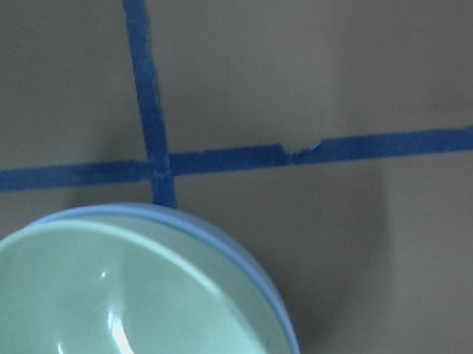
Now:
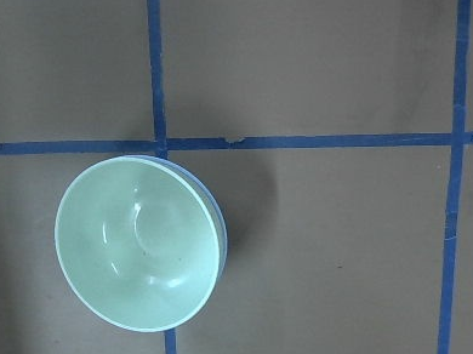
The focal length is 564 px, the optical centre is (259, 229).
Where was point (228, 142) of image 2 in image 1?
[289, 152]
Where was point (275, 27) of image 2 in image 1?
out of view
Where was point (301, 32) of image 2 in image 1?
out of view
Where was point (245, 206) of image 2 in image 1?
[329, 273]
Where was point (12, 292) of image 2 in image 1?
out of view
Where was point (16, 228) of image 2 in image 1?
out of view
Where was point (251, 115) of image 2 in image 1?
[332, 96]
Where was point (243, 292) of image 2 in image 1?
out of view
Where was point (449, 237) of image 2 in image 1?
out of view
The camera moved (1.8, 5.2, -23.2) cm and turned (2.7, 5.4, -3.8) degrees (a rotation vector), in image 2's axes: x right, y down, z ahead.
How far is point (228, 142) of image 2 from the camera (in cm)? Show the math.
In image 1: (289, 152)
Lens distortion: small
Corrected for the turn = (289, 152) rotated by (-2.7, -5.4, 3.8) degrees = (240, 179)
Shift in y = 179 - 142 = 37 px
Pixels from centre = 179 - 229 = -50 px
Depth = (focal length * move down - pixels from centre * move ahead) / shift = (564 * 5.2 - (-50) * (-23.2)) / 37 = (2932.8 - 1160) / 37 = 1772.8 / 37 = 47.9 cm
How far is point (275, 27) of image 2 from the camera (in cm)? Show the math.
In image 1: out of view, so can't triangulate
Depth ≈ 44.7 cm
